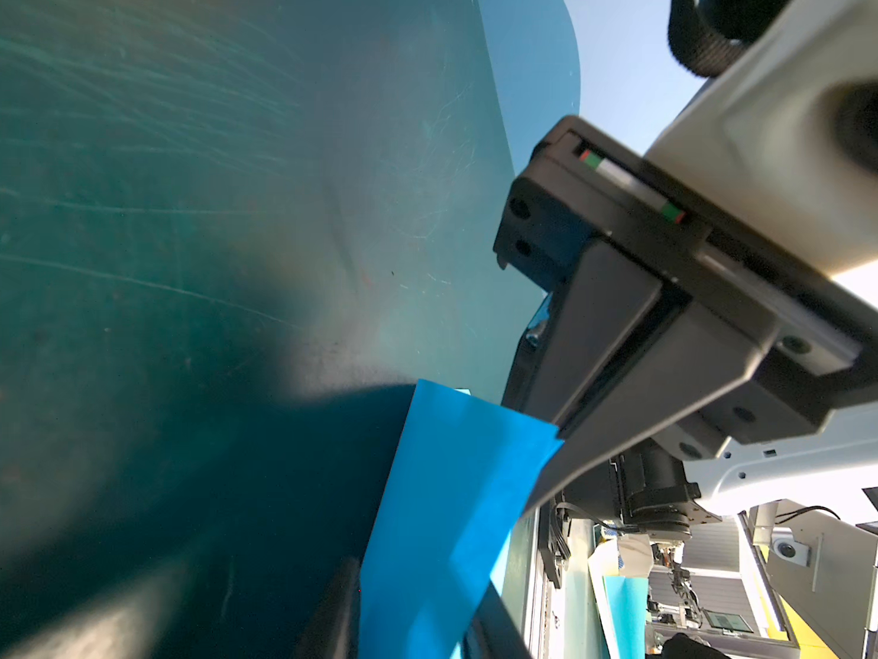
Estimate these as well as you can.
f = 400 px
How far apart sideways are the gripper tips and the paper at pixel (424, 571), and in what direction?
right 0.1in

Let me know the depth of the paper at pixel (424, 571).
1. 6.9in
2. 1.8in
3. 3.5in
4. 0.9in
3. 3.5in

